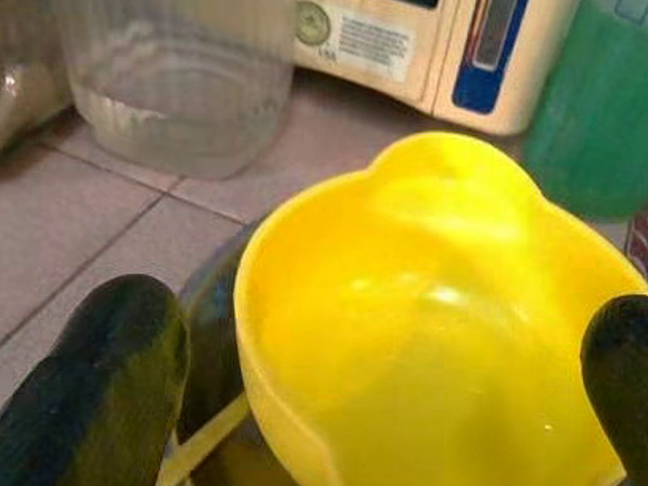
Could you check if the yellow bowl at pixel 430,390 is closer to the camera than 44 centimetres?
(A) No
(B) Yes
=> B
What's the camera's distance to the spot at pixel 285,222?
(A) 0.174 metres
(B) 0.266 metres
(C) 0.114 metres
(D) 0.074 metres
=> A
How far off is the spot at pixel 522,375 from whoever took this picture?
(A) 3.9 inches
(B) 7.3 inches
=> B
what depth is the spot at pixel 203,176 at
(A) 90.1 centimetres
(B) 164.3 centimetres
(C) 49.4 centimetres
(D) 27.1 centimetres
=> D
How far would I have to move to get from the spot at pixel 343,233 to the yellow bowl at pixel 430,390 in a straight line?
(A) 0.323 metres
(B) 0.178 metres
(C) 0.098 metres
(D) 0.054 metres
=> D
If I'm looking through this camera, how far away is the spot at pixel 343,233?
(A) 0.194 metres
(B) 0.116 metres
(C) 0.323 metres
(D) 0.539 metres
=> A
